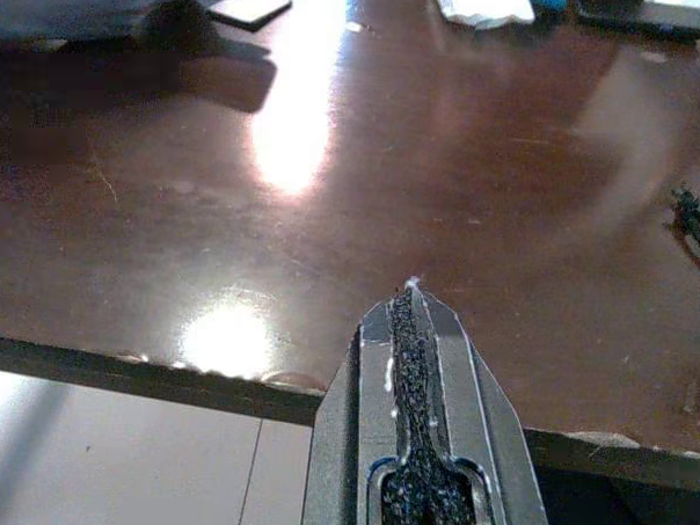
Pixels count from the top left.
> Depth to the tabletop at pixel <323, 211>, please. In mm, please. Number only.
279
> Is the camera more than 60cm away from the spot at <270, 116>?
no
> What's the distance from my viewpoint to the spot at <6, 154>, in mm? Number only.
279
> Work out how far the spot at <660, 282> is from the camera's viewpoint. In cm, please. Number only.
27.3
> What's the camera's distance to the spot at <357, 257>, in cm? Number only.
25.7
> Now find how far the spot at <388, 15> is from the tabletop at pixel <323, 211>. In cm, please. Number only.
34.3
